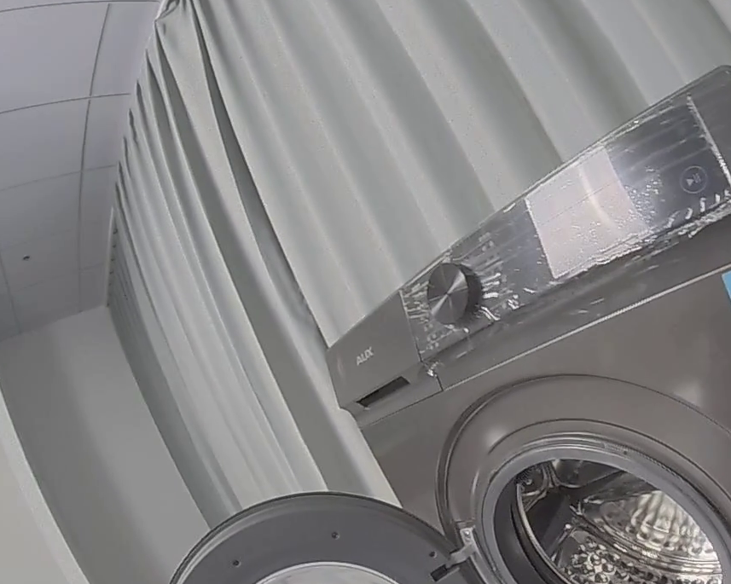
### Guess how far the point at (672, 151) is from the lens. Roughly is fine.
10 in

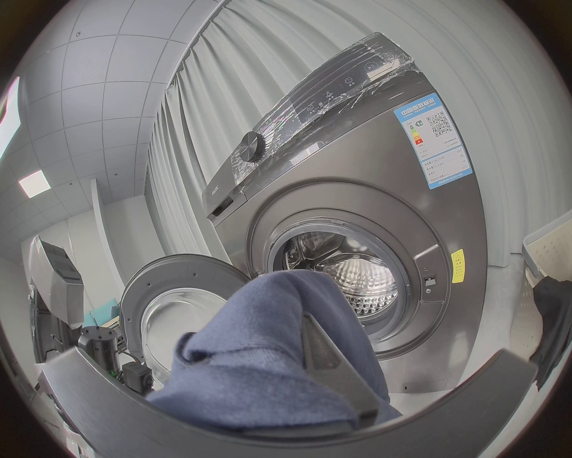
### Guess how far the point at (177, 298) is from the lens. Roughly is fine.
13 in

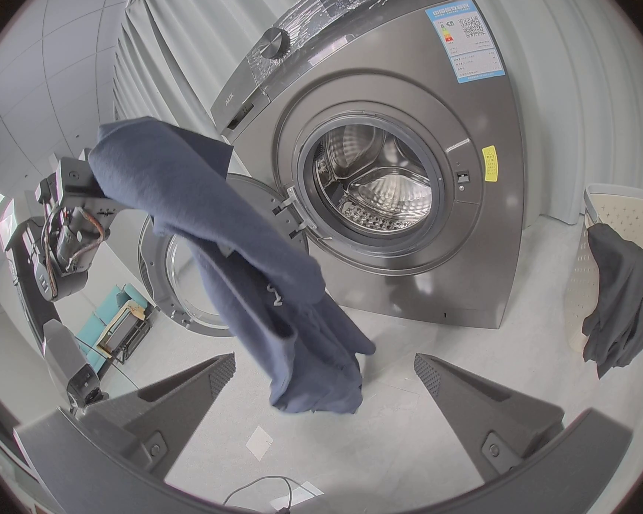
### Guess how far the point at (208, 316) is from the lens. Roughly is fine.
18 in

